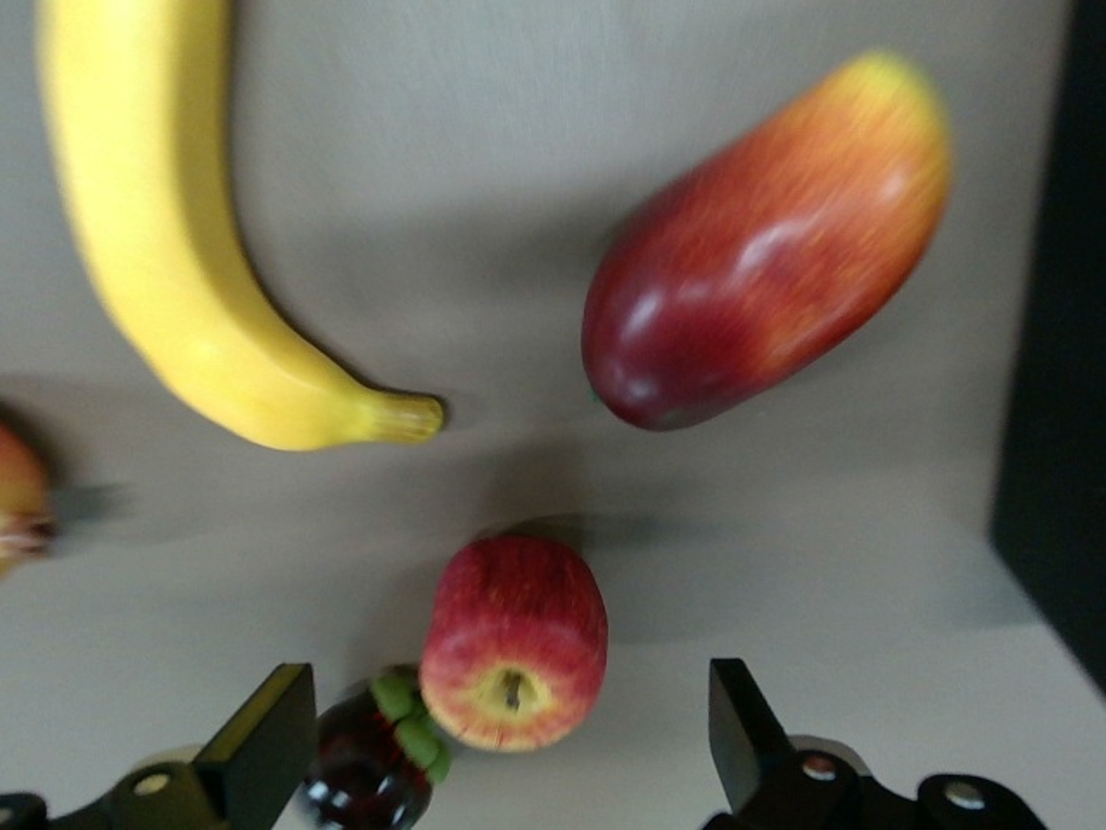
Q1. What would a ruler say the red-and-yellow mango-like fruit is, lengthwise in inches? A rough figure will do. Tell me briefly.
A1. Roughly 4in at its longest.

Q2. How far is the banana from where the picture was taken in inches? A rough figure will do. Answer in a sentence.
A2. It's 7in away.

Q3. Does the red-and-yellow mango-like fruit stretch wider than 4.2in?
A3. no

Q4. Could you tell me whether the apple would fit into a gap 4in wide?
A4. yes

